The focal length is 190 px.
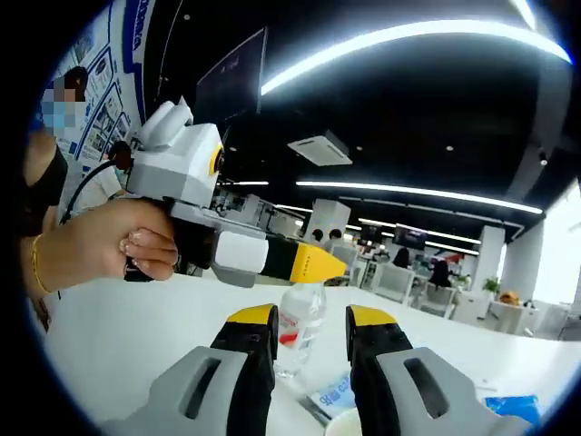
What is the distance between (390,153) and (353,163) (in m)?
0.922

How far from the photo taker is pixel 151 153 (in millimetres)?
95

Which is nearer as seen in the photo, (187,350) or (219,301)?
(187,350)

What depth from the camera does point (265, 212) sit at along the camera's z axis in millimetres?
5168

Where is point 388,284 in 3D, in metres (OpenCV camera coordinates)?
(0.998, 0.783, 2.136)

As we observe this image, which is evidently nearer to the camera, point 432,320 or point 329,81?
point 432,320

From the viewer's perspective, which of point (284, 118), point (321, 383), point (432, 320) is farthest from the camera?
point (284, 118)

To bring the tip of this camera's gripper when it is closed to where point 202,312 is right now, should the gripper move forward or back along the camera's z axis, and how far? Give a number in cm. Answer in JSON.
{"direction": "forward", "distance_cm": 16.7}

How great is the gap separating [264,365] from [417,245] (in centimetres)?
333.5

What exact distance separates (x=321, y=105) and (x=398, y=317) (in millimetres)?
2868

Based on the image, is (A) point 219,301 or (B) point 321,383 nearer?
(B) point 321,383

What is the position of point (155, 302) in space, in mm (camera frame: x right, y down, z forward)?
(-274, 146, 244)

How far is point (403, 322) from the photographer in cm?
56.3

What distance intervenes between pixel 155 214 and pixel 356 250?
10.198 feet

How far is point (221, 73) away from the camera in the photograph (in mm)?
584

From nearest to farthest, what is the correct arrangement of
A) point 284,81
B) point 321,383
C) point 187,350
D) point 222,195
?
point 187,350
point 321,383
point 284,81
point 222,195

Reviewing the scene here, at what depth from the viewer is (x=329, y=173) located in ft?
15.452

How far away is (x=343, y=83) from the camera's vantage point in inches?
78.20

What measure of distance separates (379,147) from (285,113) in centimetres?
175.3

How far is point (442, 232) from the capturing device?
171.82 inches

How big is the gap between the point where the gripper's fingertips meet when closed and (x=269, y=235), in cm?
5.9

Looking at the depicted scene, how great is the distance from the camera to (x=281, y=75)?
1808 mm

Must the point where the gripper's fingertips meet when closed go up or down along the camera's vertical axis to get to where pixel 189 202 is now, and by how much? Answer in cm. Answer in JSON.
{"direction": "up", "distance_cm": 6.8}

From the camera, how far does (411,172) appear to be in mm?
3448

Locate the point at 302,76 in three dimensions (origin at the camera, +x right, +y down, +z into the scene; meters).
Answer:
(-0.067, -1.909, 2.033)

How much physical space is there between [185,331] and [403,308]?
875 mm

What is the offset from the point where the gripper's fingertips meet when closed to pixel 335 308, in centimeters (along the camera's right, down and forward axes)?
(7.9, 23.0, 45.4)
